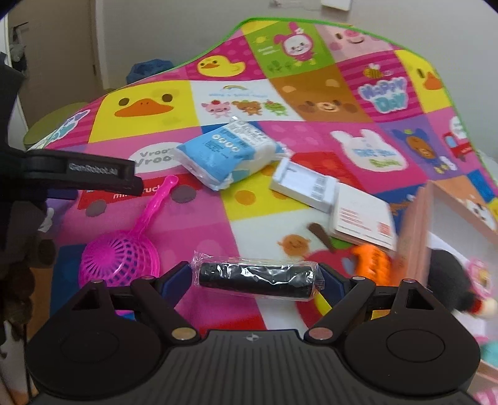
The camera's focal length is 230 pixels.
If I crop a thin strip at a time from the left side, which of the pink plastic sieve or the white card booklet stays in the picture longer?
the white card booklet
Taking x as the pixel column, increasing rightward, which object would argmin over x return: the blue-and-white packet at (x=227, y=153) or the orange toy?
the blue-and-white packet
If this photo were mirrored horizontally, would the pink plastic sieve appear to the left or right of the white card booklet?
right
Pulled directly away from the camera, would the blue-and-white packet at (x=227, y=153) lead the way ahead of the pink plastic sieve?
yes
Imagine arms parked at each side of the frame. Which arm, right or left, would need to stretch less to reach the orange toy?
right
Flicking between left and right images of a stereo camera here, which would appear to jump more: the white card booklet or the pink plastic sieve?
the pink plastic sieve
